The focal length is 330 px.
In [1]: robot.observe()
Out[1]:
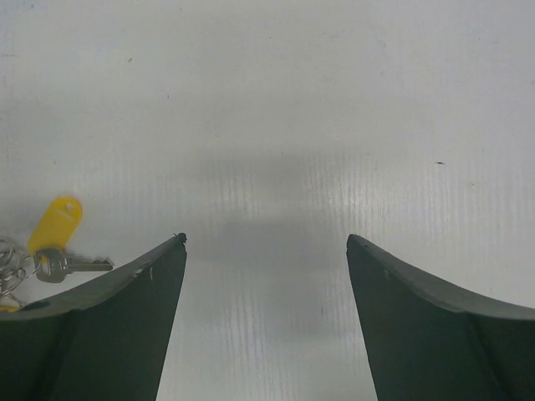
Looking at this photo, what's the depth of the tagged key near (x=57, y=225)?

~21.9 centimeters

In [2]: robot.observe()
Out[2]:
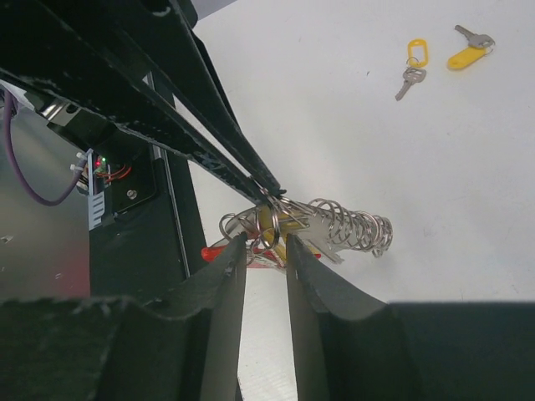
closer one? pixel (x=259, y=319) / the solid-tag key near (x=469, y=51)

pixel (x=259, y=319)

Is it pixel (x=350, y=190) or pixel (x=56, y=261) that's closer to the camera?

pixel (x=350, y=190)

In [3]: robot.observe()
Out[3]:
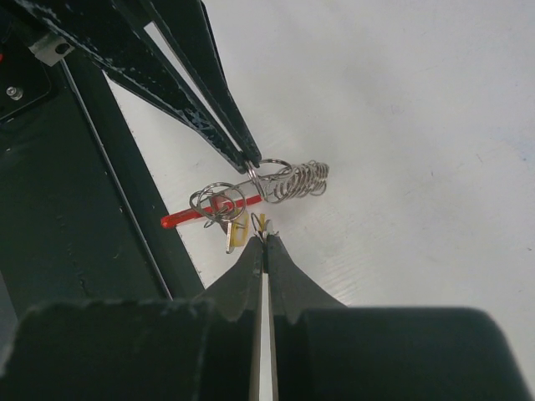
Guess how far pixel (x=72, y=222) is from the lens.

~30.6 centimeters

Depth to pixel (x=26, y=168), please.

~31.7 centimeters

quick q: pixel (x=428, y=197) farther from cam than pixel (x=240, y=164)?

yes

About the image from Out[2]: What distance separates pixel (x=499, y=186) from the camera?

~31.9 centimeters

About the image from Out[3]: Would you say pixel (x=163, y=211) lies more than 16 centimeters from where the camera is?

yes

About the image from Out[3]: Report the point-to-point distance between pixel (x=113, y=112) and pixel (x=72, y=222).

~11.5 centimeters

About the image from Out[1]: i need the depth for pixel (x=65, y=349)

~6.1 centimeters

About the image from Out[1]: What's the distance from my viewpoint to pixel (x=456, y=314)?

~6.3 centimeters

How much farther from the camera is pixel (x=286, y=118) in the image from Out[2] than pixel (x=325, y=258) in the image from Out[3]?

15.5 centimeters

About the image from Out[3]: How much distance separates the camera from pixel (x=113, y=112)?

~32.6 centimeters

